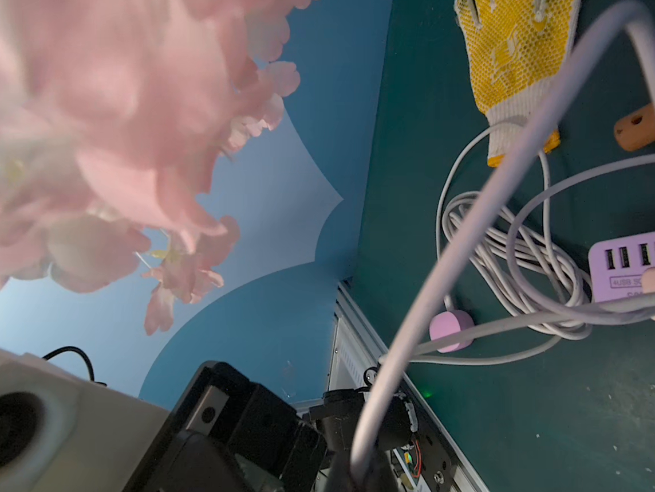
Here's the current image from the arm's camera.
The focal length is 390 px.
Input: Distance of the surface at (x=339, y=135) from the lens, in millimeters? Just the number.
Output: 659
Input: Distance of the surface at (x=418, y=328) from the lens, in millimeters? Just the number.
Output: 69
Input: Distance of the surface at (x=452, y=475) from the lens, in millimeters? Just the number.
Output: 444
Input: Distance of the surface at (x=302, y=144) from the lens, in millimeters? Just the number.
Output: 650
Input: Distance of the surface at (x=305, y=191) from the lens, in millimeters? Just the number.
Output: 686
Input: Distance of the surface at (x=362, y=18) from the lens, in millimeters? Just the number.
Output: 589
